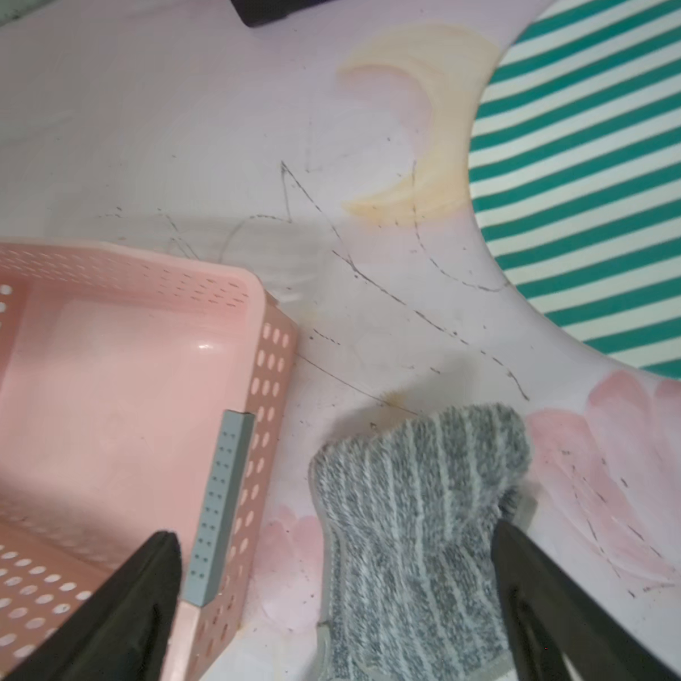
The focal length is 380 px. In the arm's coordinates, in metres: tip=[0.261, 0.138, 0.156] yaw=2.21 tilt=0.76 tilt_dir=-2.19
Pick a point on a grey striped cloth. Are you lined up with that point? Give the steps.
Grey striped cloth: at (421, 501)
Going straight down, the gripper lands at: (387, 498)
Error right in the image ≈ 0.017 m
Error up in the image ≈ -0.001 m
Image right, in the arm's axes = (cos(yaw), sin(yaw)) = (cos(2.21), sin(2.21)) = (-0.597, 0.803)
Image up, in the arm's axes = (-sin(yaw), cos(yaw)) = (-0.803, -0.597)
Move = error right × image right + error up × image up = 0.017 × (-0.597, 0.803) + (-0.001) × (-0.803, -0.597) = (-0.009, 0.014) m
Target = tip + move = (0.261, 0.138) + (-0.009, 0.014) = (0.252, 0.152) m
Distance to move = √((-0.009)² + 0.014²) = 0.017 m
Lined up (within 0.02 m)? 0.017 < 0.02, so yes
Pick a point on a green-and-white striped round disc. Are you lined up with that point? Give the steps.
Green-and-white striped round disc: at (674, 193)
Going straight down, the gripper lands at: (387, 498)
Error right in the image ≈ 0.164 m
Error up in the image ≈ 0.155 m
Image right, in the arm's axes = (cos(yaw), sin(yaw)) = (cos(2.21), sin(2.21)) = (-0.597, 0.803)
Image up, in the arm's axes = (-sin(yaw), cos(yaw)) = (-0.803, -0.597)
Move = error right × image right + error up × image up = 0.164 × (-0.597, 0.803) + 0.155 × (-0.803, -0.597) = (-0.222, 0.039) m
Target = tip + move = (0.261, 0.138) + (-0.222, 0.039) = (0.039, 0.177) m
Distance to move = √((-0.222)² + 0.039²) = 0.225 m
Lined up (within 0.02 m)? 0.225 ≥ 0.02, so no
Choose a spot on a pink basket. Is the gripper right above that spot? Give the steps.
Pink basket: at (144, 259)
Going straight down, the gripper lands at: (387, 498)
Error right in the image ≈ -0.128 m
Error up in the image ≈ 0.116 m
Image right, in the arm's axes = (cos(yaw), sin(yaw)) = (cos(2.21), sin(2.21)) = (-0.597, 0.803)
Image up, in the arm's axes = (-sin(yaw), cos(yaw)) = (-0.803, -0.597)
Move = error right × image right + error up × image up = -0.128 × (-0.597, 0.803) + 0.116 × (-0.803, -0.597) = (-0.017, -0.172) m
Target = tip + move = (0.261, 0.138) + (-0.017, -0.172) = (0.244, -0.034) m
Distance to move = √((-0.017)² + (-0.172)²) = 0.173 m
Lined up (within 0.02 m)? 0.173 ≥ 0.02, so no
